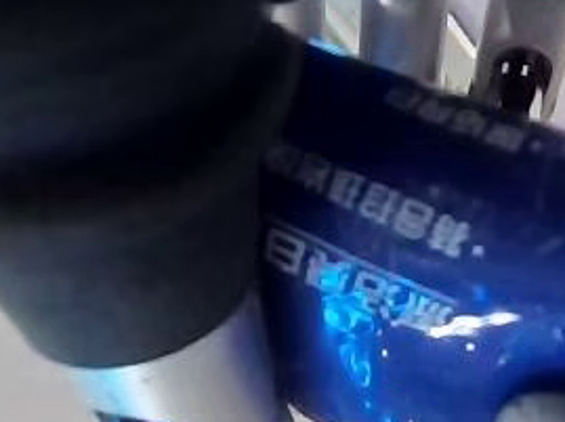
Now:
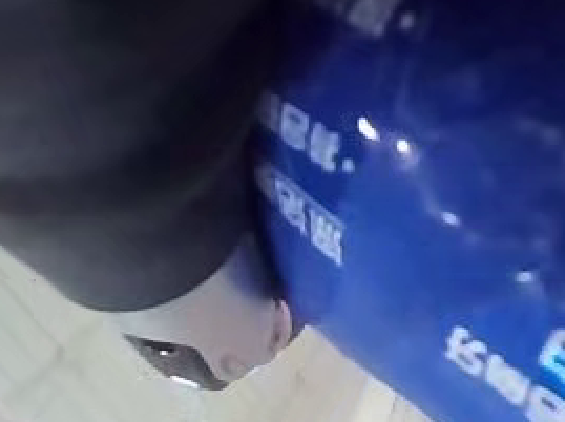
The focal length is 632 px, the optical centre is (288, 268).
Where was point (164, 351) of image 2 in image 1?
on the gripper
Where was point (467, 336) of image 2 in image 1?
moved
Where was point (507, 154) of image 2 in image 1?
moved
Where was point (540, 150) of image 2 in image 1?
moved
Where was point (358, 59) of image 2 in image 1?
moved
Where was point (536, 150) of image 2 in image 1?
moved
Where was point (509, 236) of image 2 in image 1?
moved
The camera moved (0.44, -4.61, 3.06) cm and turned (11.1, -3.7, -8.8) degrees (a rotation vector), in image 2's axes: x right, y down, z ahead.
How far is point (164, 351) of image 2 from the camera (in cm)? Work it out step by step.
Match in image 1: it moves with the camera, so can't triangulate
Depth by eye: about 9.4 cm
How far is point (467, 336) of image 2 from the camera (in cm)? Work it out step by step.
Match in image 1: it moved, so can't triangulate
Depth by eye: about 6.8 cm
